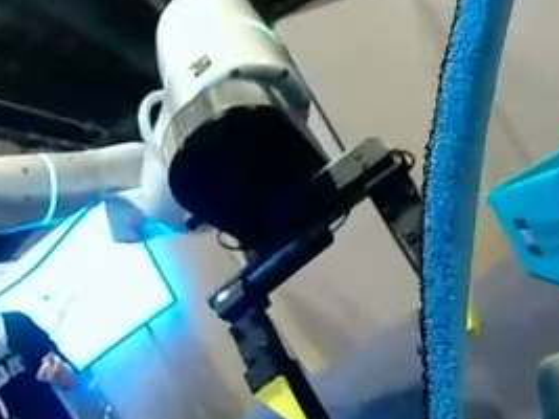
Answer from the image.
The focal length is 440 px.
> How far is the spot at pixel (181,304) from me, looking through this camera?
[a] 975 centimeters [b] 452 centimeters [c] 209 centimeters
c
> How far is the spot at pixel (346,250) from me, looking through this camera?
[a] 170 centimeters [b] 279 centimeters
a
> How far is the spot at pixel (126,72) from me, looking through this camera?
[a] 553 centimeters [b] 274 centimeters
a
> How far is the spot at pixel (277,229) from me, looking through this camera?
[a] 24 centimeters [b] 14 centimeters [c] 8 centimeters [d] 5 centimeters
a
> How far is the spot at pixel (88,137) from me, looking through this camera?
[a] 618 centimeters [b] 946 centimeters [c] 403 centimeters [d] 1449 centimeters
a
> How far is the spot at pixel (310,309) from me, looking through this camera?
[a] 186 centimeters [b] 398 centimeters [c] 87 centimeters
a
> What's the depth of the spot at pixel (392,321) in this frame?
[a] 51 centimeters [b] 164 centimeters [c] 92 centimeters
b
